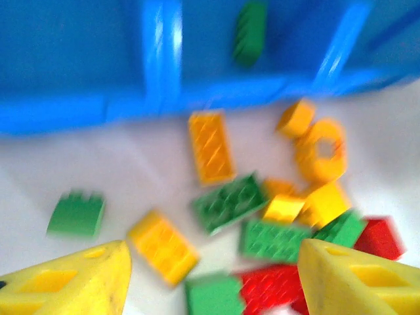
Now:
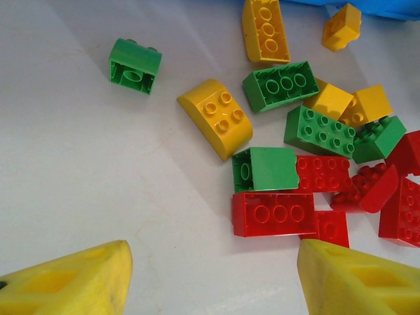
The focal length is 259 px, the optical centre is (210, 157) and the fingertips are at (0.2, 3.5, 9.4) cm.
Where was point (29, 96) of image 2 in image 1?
out of view
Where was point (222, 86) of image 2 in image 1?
[163, 222]
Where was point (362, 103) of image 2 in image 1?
[316, 205]
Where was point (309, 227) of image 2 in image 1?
out of view
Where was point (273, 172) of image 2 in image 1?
[211, 313]
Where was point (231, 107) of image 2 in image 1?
[172, 244]
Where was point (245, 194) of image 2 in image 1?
out of view
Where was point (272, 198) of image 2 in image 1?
out of view
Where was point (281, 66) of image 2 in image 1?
[227, 181]
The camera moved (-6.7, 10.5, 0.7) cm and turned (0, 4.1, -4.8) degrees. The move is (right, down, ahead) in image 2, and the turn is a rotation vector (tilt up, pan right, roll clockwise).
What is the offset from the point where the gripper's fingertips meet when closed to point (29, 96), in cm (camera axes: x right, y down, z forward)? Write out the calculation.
Same point in image 1: out of view, so can't triangulate
Depth by eye ≈ 17.0 cm
Right of the camera ≈ -12.1 cm
Down from the camera ≈ -4.1 cm
Offset = (right, down, depth) − fingertips = (-12.1, -4.1, 17.0) − (0.2, 3.5, 9.4) = (-12.3, -7.6, 7.6) cm
Would the fingertips close on that exact spot? no
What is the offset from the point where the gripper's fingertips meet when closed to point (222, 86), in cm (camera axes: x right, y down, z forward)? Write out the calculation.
Same point in image 1: (163, 222)
Lens distortion: small
Without the rotation = (163, 222) rotated by (0, -4.1, 4.8) degrees = (138, 218)
Shift in y = 218 − 86 = 132 px
Pixels from centre = 218 − 157 = 61 px
Depth = (focal length × move down − pixels from centre × move ahead) / shift = (259 × 10.5 − 61 × 0.7) / 132 = (2719.5 − 42.7) / 132 = 2676.8 / 132 = 20.3 cm
Right of the camera = (x − centre x) × depth / focal length = (222 − 210) × 20.3 / 259 = 0.9 cm
Down from the camera = (y − centre y) × depth / focal length = (86 − 157) × 20.3 / 259 = -5.6 cm
Offset = (right, down, depth) − fingertips = (0.9, -5.6, 20.3) − (0.2, 3.5, 9.4) = (0.7, -9.1, 10.9) cm
Would the fingertips close on that exact spot? no
